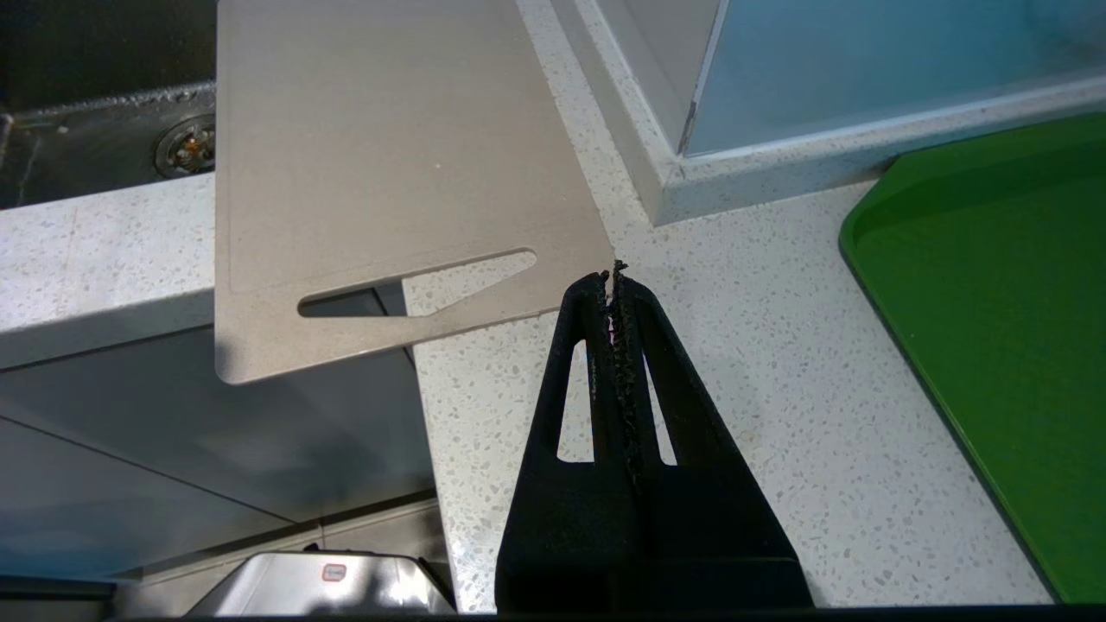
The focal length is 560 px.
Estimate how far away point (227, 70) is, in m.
0.443
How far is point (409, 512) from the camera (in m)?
1.170
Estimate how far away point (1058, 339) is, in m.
0.342
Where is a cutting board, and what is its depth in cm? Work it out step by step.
Position in the image: (397, 175)
Opposite edges: (216, 191), (589, 191)
Size in pixels = 589 − 216 = 373 px
True size ≈ 26.2 cm
Distance from the camera = focal length × true size ÷ size in pixels = 560 × 26.2 ÷ 373 = 39.3 cm
